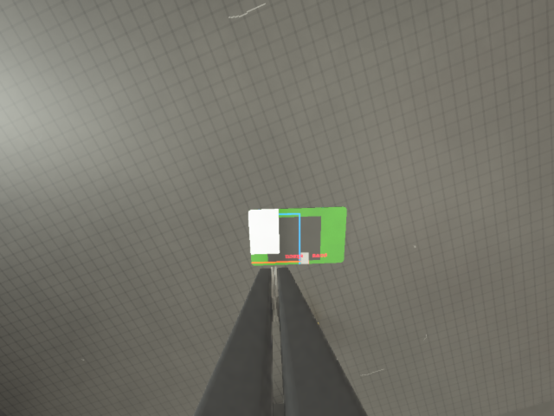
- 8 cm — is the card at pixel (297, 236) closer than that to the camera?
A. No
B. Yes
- A
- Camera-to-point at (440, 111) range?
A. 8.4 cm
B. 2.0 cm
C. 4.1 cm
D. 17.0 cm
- D
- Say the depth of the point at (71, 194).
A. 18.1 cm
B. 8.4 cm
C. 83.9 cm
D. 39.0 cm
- A
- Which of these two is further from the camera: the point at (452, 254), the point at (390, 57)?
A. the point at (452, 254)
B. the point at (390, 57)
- A
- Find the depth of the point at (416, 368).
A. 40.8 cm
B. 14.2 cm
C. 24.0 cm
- C
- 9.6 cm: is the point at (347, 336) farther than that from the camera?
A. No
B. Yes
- B
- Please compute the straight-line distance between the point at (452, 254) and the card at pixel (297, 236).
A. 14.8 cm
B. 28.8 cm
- A
